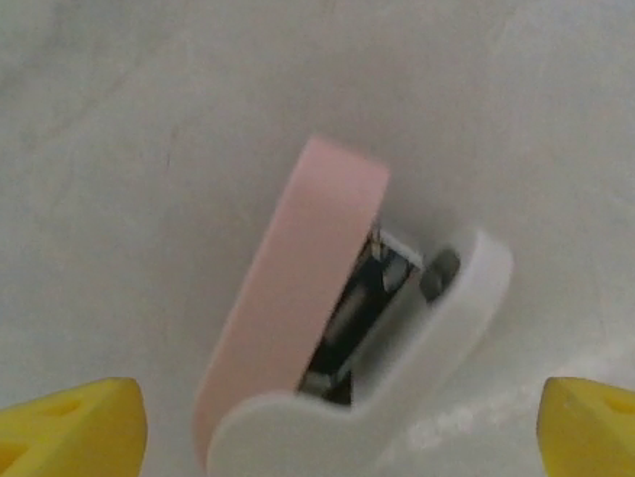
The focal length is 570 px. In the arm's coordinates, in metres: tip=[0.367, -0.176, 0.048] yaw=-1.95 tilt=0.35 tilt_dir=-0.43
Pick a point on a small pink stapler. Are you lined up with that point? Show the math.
Small pink stapler: pixel (350, 325)
Where the gripper would land: (341, 399)
Gap right in the image: about 0.002 m
Gap up in the image: about 0.012 m
Image right, in the arm's axes = (cos(yaw), sin(yaw)) = (cos(-1.95), sin(-1.95)) = (-0.370, -0.929)
Image up, in the arm's axes = (-sin(yaw), cos(yaw)) = (0.929, -0.370)
Move = gap right * image right + gap up * image up = 0.002 * (-0.370, -0.929) + 0.012 * (0.929, -0.370) = (0.010, -0.006) m
Goal = tip + move = (0.367, -0.176) + (0.010, -0.006) = (0.377, -0.182) m
Length of the move = sqrt(0.010^2 + (-0.006)^2) = 0.012 m
Lined up (within 0.02 m)? 0.012 < 0.02, so yes
